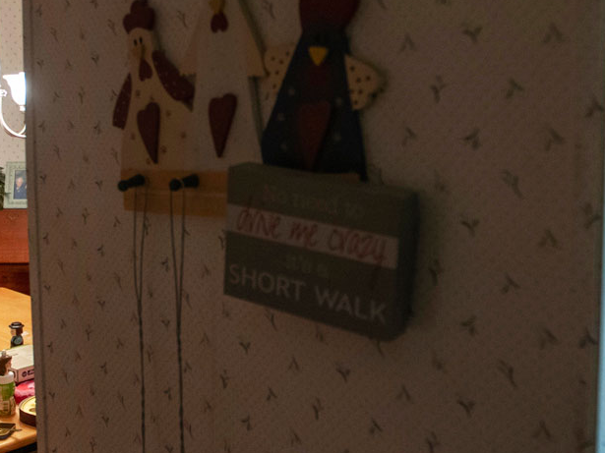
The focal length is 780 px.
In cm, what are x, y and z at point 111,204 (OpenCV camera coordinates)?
(-30, -3, 122)

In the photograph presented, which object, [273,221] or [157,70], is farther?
[157,70]

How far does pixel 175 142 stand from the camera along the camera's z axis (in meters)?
1.09

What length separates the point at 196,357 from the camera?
1104 mm

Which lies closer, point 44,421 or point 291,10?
point 291,10

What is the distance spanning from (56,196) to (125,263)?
0.73 feet

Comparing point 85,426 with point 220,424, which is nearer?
point 220,424

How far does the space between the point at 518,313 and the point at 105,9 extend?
77cm

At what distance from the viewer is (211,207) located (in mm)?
1049

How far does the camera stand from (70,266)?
1316 mm

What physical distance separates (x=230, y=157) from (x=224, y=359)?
28 centimetres

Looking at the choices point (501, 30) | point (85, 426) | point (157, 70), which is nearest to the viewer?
point (501, 30)

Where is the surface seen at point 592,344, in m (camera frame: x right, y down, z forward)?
(0.27, 0.11, 0.73)

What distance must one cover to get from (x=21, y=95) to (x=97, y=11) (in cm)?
173

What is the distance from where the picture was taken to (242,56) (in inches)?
38.7

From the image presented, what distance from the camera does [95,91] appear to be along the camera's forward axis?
122 cm

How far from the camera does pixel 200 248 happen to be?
1.07m

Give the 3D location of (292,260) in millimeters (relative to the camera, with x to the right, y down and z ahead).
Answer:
(-12, 40, 908)

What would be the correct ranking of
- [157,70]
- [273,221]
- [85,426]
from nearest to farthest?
[273,221], [157,70], [85,426]

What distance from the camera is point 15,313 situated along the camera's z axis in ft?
12.5

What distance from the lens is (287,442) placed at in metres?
1.01

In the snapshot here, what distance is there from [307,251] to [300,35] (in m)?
0.26

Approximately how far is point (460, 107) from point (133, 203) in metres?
0.55
